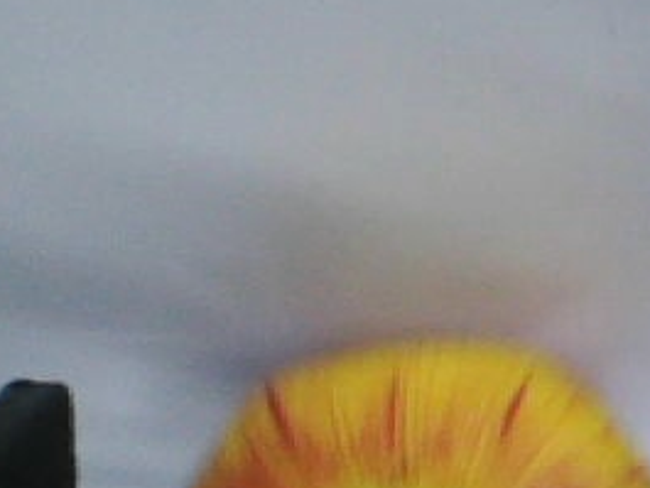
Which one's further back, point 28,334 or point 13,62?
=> point 28,334
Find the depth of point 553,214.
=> roughly 0.161 meters
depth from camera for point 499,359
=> roughly 0.158 meters
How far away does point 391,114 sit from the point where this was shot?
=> roughly 0.151 meters
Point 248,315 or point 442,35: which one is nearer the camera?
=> point 442,35
